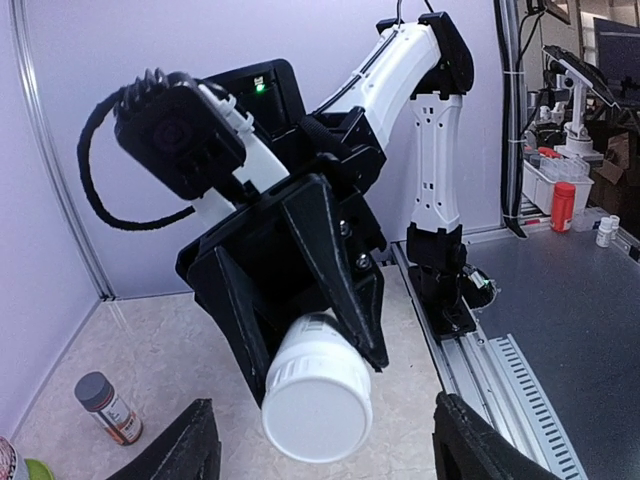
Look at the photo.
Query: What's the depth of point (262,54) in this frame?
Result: By my estimate, point (262,54) is 58.6 cm from the camera.
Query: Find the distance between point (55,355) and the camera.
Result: Point (55,355) sits 58.7 cm from the camera.
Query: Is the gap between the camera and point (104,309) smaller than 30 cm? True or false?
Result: false
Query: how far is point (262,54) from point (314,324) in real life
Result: The vector from point (314,324) to point (262,54) has a length of 60.8 cm.
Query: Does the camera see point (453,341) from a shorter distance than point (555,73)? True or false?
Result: true
